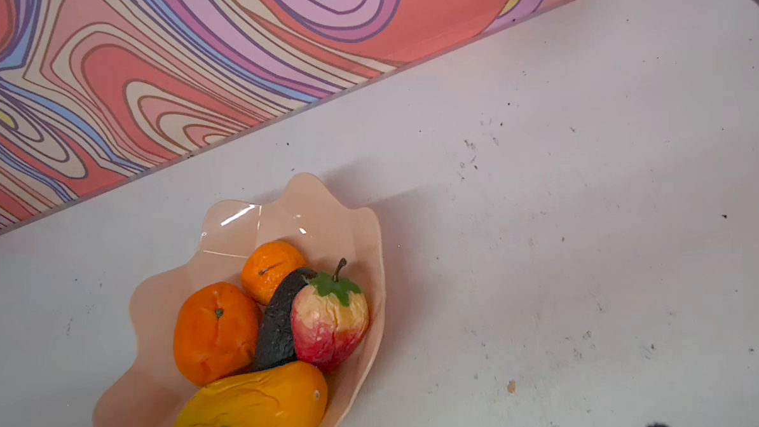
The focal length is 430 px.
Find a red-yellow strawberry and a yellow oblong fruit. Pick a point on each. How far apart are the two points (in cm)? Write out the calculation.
Red-yellow strawberry: pixel (328, 304), depth ~ 29.8 cm
Yellow oblong fruit: pixel (269, 405), depth ~ 27.9 cm
Difference in the image plane ~ 6.6 cm
Depth difference = 29.8 - 27.9 = 1.9 cm
Straight-line distance = sqrt(difference in the image plane**2 + depth difference**2) = sqrt(6.6**2 + 1.9**2) = 6.9 cm
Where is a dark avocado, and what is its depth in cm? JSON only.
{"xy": [274, 346], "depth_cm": 33.0}
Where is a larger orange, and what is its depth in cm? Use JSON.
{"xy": [218, 314], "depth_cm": 34.1}
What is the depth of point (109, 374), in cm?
44.0
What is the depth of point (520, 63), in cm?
48.6
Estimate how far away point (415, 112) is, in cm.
50.1
